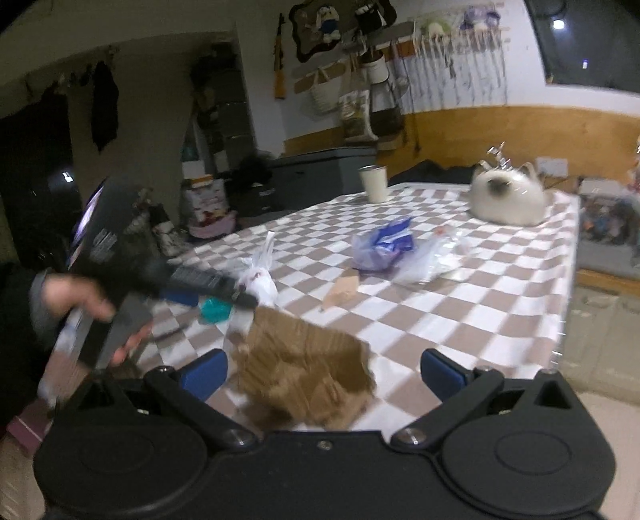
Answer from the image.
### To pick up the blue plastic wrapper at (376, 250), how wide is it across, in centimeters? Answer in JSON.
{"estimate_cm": 5.0}

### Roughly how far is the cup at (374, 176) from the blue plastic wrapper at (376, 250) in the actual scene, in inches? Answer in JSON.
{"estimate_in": 19.3}

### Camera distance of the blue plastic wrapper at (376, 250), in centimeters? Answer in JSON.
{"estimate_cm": 37.1}

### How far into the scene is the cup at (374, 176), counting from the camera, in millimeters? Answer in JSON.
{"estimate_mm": 789}

